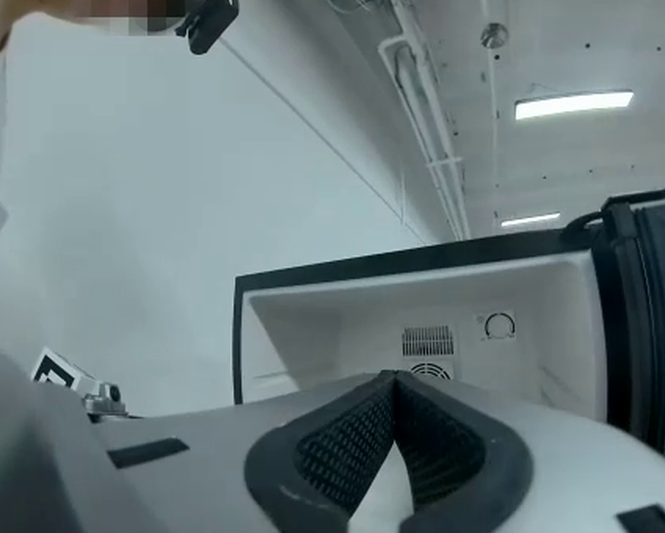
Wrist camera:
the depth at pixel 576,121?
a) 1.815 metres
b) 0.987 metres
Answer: a) 1.815 metres
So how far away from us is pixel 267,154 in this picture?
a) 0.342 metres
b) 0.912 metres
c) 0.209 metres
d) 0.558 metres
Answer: b) 0.912 metres
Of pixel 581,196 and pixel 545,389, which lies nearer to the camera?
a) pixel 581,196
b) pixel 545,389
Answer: b) pixel 545,389
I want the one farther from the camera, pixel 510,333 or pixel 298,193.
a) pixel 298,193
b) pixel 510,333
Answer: a) pixel 298,193
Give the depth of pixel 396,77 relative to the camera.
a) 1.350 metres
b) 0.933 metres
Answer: a) 1.350 metres
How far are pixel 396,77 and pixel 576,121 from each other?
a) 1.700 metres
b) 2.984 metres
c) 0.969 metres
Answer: b) 2.984 metres
